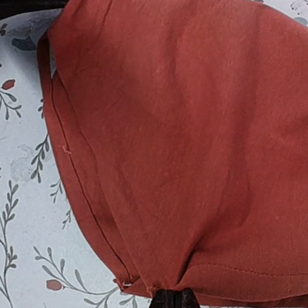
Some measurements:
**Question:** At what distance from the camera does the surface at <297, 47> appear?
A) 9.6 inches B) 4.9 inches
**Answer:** B

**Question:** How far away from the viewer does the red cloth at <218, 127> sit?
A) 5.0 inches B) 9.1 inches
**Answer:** A

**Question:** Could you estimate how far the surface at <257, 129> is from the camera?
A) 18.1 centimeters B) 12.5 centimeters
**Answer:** B

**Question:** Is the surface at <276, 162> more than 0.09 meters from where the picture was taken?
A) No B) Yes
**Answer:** B

